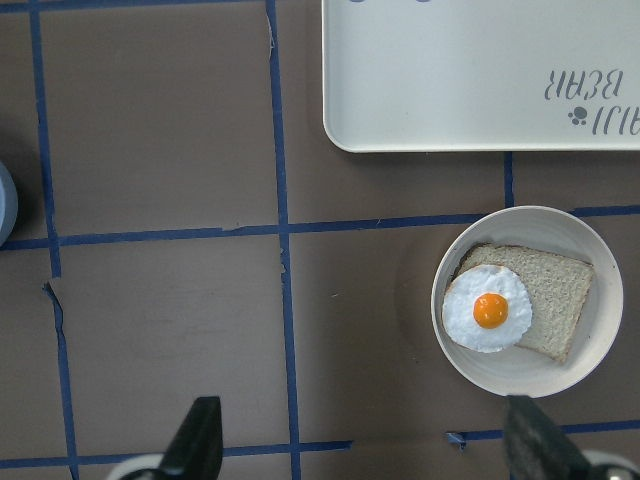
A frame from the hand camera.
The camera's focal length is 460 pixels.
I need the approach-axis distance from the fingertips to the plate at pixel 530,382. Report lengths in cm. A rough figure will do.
about 32 cm
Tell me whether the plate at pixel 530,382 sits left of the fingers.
no
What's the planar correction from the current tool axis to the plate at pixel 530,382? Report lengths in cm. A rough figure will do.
right by 21 cm and down by 13 cm
